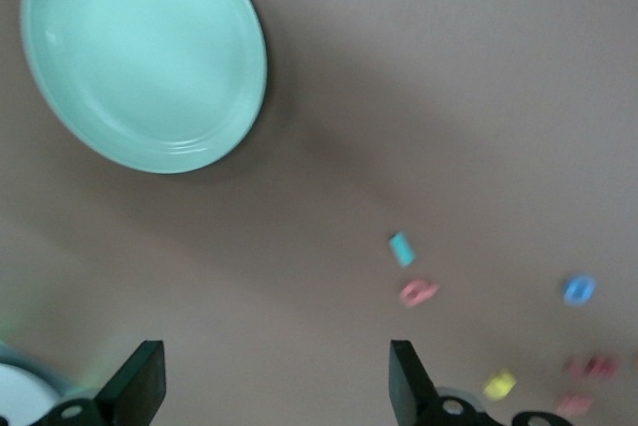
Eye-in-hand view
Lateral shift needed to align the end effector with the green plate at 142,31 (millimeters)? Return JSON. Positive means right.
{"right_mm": -126}
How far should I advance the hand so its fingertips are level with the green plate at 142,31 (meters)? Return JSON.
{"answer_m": 0.199}
